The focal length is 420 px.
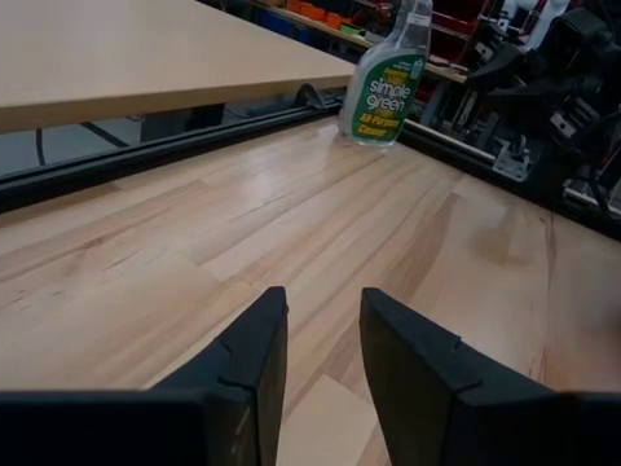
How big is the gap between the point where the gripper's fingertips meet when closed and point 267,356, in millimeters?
44

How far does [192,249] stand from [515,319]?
0.29 metres

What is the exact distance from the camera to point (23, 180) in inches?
12.36

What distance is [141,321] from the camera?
259 mm

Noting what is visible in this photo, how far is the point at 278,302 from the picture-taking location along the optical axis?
0.10m

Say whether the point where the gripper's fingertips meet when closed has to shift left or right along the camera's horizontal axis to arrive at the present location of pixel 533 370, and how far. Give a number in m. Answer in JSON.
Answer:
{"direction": "right", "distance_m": 0.167}

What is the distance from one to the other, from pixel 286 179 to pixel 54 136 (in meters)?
0.25

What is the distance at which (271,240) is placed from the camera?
1.241ft

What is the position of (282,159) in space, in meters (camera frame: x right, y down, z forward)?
(-0.036, -0.094, 0.540)

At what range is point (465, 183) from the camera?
66.8cm

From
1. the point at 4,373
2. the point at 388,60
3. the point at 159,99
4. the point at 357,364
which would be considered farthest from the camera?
the point at 388,60

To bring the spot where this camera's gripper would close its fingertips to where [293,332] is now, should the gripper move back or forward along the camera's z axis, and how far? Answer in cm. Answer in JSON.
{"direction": "forward", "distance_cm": 18.0}

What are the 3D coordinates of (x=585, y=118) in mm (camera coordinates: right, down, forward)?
(308, -128, 479)

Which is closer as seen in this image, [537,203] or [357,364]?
[357,364]

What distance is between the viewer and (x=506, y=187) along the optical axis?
69.5cm

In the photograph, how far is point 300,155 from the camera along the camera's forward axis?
0.57 metres

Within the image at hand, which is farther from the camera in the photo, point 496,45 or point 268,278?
point 496,45

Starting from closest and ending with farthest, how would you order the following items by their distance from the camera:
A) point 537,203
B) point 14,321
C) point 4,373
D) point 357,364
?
1. point 4,373
2. point 14,321
3. point 357,364
4. point 537,203

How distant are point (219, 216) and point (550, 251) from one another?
1.357ft

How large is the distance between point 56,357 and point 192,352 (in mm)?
73

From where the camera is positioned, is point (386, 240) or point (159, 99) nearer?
point (386, 240)

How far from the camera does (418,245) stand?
447mm

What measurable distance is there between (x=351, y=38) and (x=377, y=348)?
3206 millimetres

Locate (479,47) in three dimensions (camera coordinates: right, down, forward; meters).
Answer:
(0.222, -0.245, 0.561)

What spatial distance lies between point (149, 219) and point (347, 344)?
0.20 m

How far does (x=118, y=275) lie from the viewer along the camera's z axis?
286 mm

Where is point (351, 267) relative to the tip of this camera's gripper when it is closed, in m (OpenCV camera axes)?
(0.030, 0.011, 0.268)
